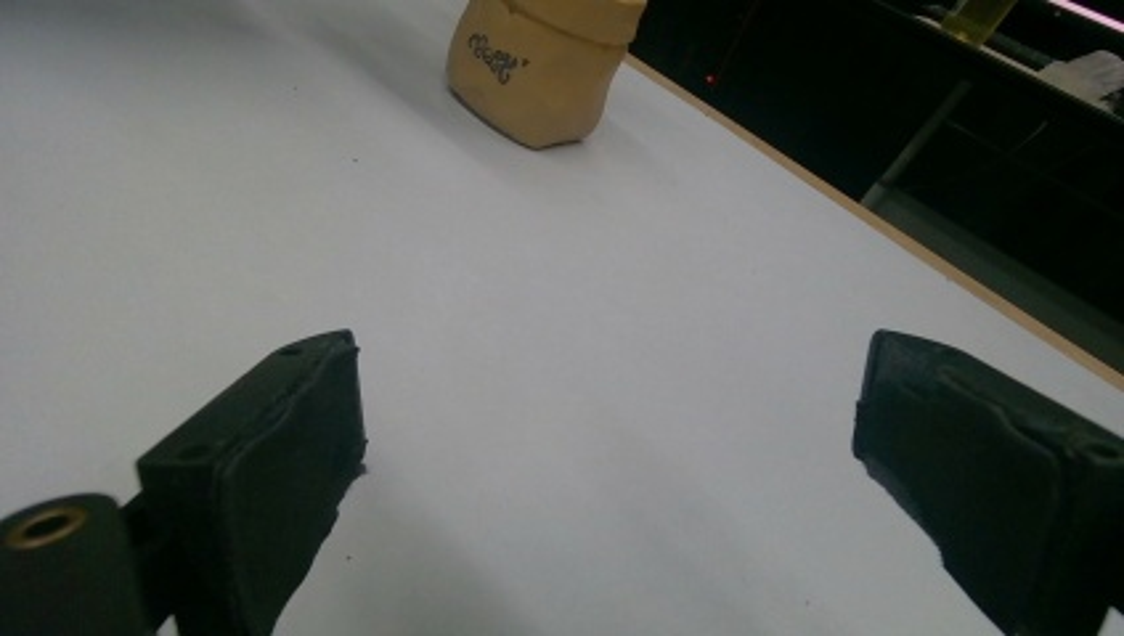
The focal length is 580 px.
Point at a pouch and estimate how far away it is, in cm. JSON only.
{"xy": [536, 67], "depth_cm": 26.4}
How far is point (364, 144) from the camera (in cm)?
24.1
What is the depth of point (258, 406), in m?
0.07
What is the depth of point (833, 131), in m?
1.54
